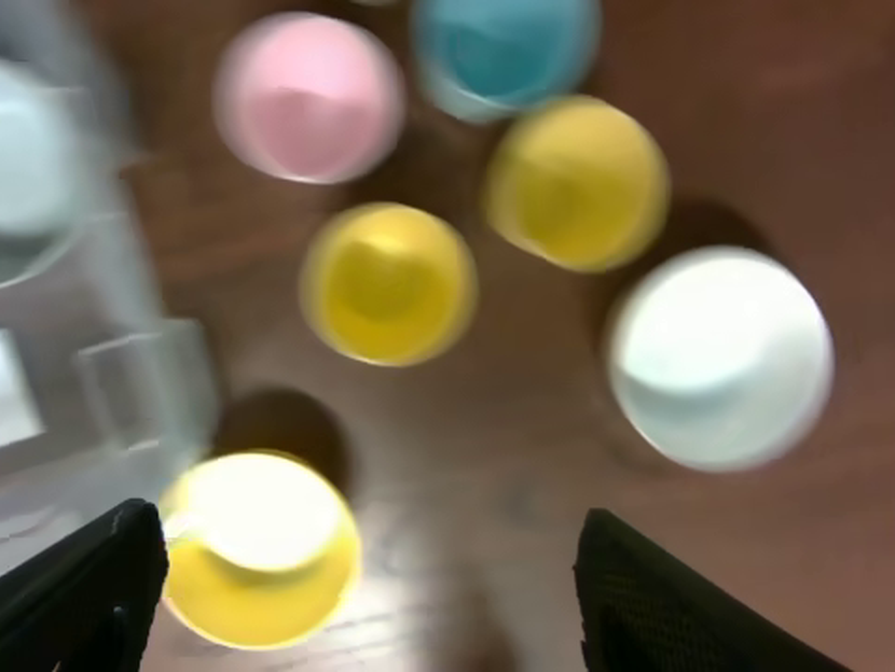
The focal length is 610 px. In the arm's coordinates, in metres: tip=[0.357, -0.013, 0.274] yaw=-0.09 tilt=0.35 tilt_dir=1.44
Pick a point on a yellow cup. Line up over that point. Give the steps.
Yellow cup: at (577, 196)
Going straight down, the gripper lands at: (358, 354)
Gap right in the image ≈ 0.115 m
Gap up in the image ≈ 0.090 m
Image right, in the arm's axes = (cos(yaw), sin(yaw)) = (cos(-0.09), sin(-0.09)) = (0.996, -0.090)
Image up, in the arm's axes = (-sin(yaw), cos(yaw)) = (0.090, 0.996)
Move = gap right × image right + gap up × image up = 0.115 × (0.996, -0.090) + 0.090 × (0.090, 0.996) = (0.123, 0.079) m
New position = tip + move = (0.357, -0.013) + (0.123, 0.079) = (0.480, 0.066) m
Distance to move = √(0.123² + 0.079²) = 0.146 m
Already lined up (within 0.02 m)? 0.146 ≥ 0.02, so no
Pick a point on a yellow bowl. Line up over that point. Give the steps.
Yellow bowl: at (252, 609)
Going straight down, the gripper lands at: (358, 354)
Gap right in the image ≈ -0.067 m
Gap up in the image ≈ -0.160 m
Image right, in the arm's axes = (cos(yaw), sin(yaw)) = (cos(-0.09), sin(-0.09)) = (0.996, -0.090)
Image up, in the arm's axes = (-sin(yaw), cos(yaw)) = (0.090, 0.996)
Move = gap right × image right + gap up × image up = -0.067 × (0.996, -0.090) + (-0.160) × (0.090, 0.996) = (-0.081, -0.153) m
New position = tip + move = (0.357, -0.013) + (-0.081, -0.153) = (0.276, -0.166) m
Distance to move = √((-0.081)² + (-0.153)²) = 0.173 m
Already lined up (within 0.02 m)? 0.173 ≥ 0.02, so no
